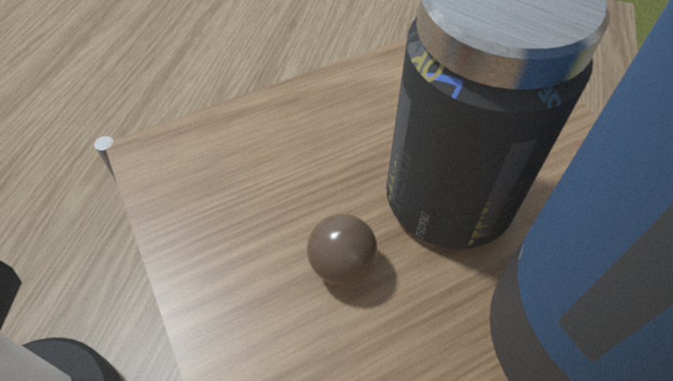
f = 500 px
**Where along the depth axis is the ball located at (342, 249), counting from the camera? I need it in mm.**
194 millimetres

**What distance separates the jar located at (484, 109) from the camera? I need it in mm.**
152 millimetres

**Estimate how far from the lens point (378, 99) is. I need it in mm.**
281 millimetres

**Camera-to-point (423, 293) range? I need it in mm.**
213 millimetres

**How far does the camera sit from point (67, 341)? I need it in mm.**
379 millimetres

